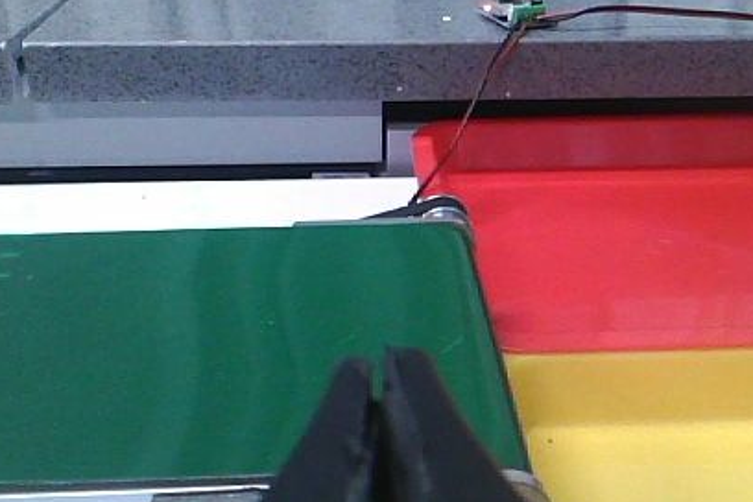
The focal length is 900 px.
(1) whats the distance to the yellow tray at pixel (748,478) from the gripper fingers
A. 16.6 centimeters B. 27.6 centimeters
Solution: B.
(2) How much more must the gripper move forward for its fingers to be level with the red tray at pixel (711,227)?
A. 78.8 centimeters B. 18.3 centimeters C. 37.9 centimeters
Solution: C.
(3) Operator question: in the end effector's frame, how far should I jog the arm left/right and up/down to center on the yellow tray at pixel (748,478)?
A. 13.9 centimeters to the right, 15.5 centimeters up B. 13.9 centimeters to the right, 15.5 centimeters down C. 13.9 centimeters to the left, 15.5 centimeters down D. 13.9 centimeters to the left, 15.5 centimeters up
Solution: B.
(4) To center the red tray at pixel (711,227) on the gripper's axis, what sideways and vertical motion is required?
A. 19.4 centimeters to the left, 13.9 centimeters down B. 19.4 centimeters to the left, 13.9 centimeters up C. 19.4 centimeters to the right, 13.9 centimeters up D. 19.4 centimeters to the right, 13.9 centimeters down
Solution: D.
